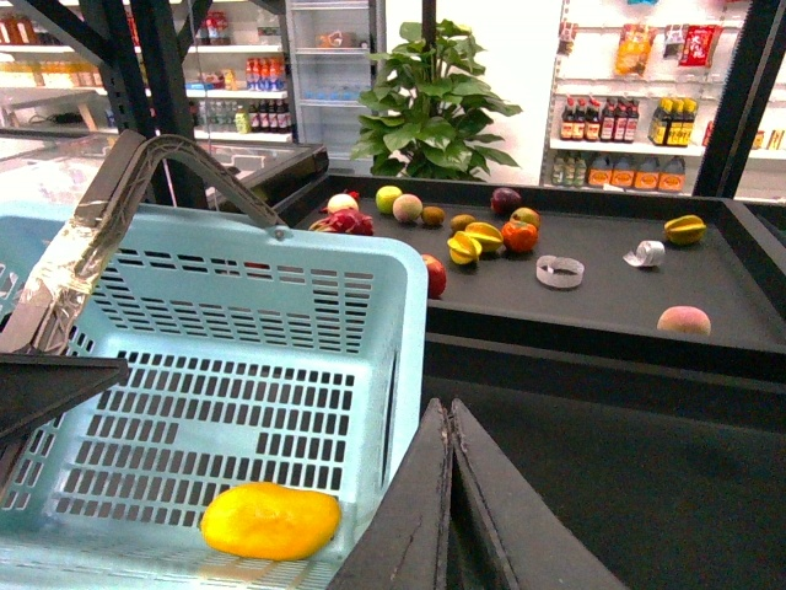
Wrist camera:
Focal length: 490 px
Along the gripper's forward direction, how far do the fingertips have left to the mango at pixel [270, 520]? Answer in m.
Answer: 0.202 meters.
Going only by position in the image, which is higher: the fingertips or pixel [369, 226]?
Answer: In the image, pixel [369, 226] appears higher than the fingertips.
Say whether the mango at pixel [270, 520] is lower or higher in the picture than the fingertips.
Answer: In the picture, the mango at pixel [270, 520] appears lower than the fingertips.
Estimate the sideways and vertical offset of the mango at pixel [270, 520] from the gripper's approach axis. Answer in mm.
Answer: Go 118 millimeters to the left and 318 millimeters down.
